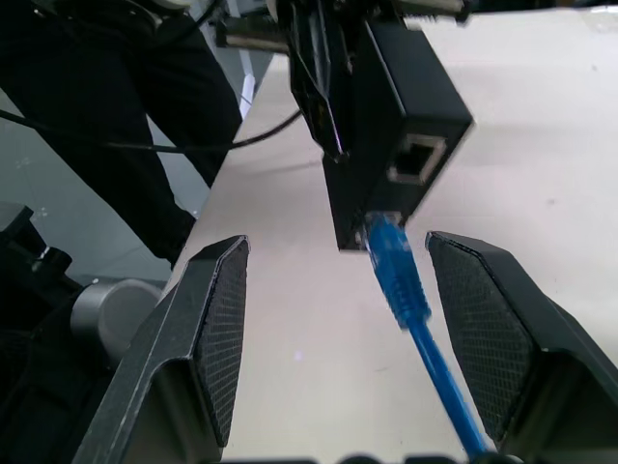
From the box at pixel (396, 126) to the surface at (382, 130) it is 0.6cm.
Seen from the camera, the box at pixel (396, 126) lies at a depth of 8.7cm.
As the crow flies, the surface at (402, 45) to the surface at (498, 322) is 6.8cm.
